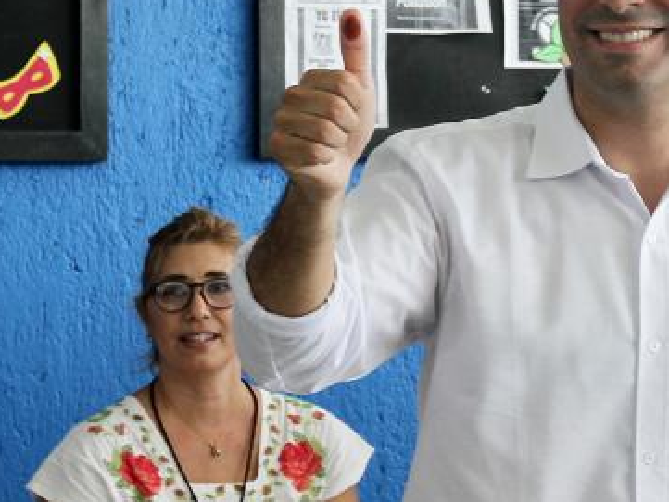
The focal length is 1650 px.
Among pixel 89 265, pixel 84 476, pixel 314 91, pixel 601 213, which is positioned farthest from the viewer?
pixel 89 265

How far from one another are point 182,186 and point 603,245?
1.55 meters

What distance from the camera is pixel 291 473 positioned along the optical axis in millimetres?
2487

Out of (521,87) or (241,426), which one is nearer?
(241,426)

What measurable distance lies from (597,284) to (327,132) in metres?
0.34

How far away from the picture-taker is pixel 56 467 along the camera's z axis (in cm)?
236

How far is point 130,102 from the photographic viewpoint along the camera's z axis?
2856mm

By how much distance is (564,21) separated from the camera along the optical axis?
1.47 metres

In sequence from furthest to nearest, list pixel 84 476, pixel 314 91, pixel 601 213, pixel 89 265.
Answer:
1. pixel 89 265
2. pixel 84 476
3. pixel 601 213
4. pixel 314 91

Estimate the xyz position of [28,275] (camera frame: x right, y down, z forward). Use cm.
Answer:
(-52, 4, 280)

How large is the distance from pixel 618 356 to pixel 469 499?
172 millimetres

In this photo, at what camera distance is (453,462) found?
139cm

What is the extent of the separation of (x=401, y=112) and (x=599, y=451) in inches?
67.1

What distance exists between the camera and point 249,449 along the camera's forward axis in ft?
8.16

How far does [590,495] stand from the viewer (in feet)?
4.54

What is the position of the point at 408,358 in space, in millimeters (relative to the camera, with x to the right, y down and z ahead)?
(137, 200, 3089)

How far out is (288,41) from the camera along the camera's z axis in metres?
2.93

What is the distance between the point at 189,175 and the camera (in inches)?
114

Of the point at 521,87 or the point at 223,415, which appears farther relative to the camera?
the point at 521,87

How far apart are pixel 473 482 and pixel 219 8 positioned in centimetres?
168

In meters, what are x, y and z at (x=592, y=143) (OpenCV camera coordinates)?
(0.22, -0.09, 1.45)

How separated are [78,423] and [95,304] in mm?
255

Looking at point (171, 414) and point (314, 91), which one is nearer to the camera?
point (314, 91)
